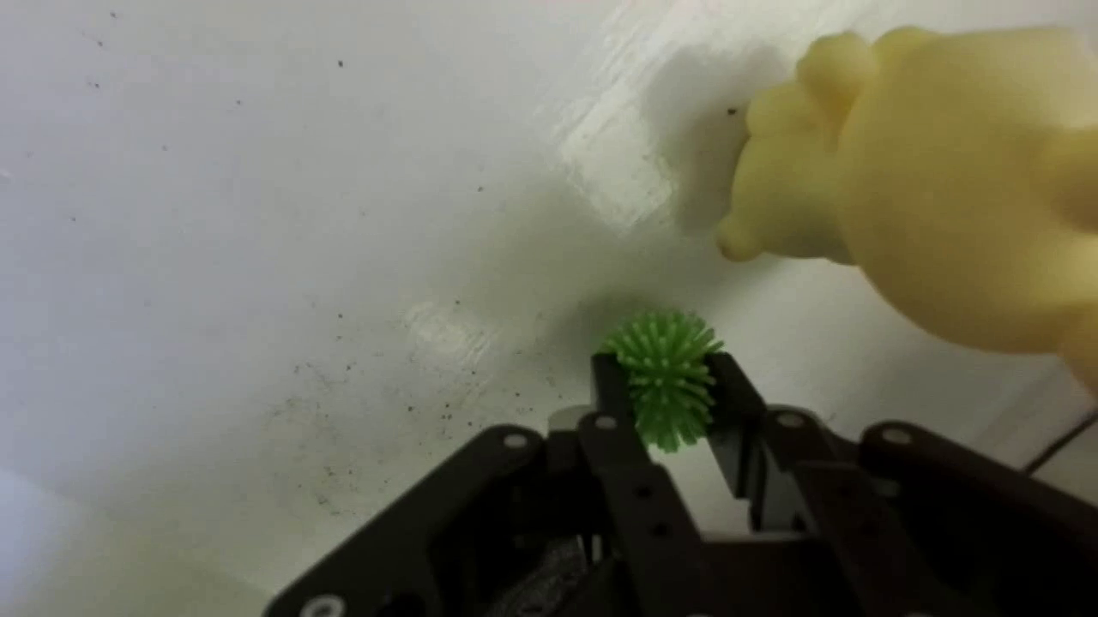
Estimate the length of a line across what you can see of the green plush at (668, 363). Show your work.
Real span ≈ 3.6 cm
Edge pixels: (645, 312), (703, 437)
Span in pixels = √((703 - 645)² + (437 - 312)²) = 138 px
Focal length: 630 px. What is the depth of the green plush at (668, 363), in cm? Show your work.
Depth = focal length · real span / span in pixels = 630 · 3.6 / 138 = 16.4 cm
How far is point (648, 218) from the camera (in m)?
0.182
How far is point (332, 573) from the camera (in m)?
0.087
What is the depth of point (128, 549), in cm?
19.6
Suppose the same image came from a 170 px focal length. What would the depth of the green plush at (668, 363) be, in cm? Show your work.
Depth = focal length · real span / span in pixels = 170 · 3.6 / 138 = 4.4 cm
